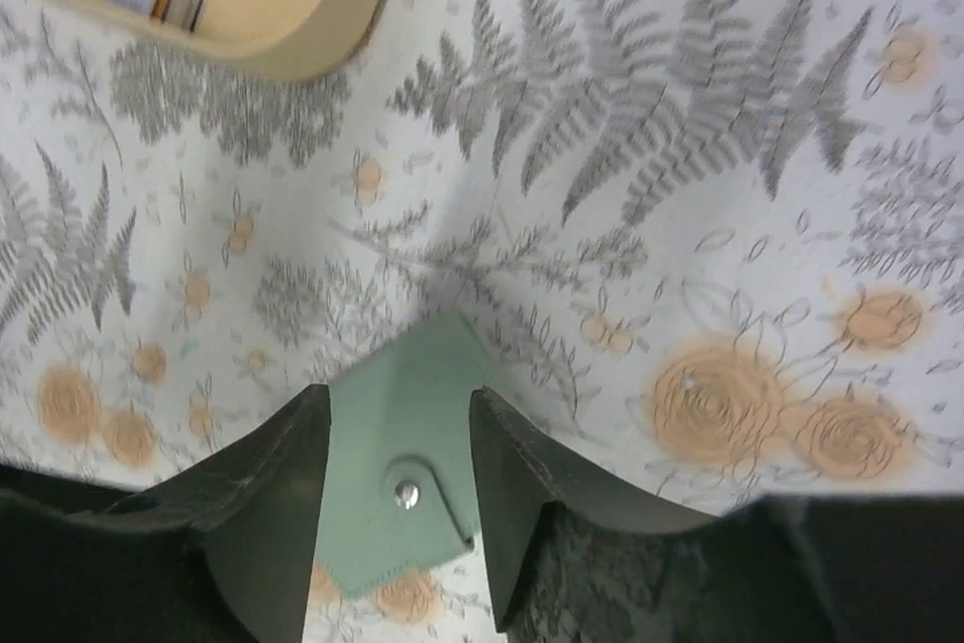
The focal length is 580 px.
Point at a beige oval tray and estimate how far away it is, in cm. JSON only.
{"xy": [299, 47], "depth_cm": 20.0}
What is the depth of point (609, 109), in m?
0.20
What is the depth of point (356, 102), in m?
0.23
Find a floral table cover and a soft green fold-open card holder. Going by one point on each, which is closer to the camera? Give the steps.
Floral table cover: pixel (142, 233), depth ≈ 26.6 cm
Soft green fold-open card holder: pixel (402, 394), depth ≈ 22.1 cm
Compare the depths: 22.1 < 26.6
Closer: soft green fold-open card holder
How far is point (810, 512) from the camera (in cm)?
3.3
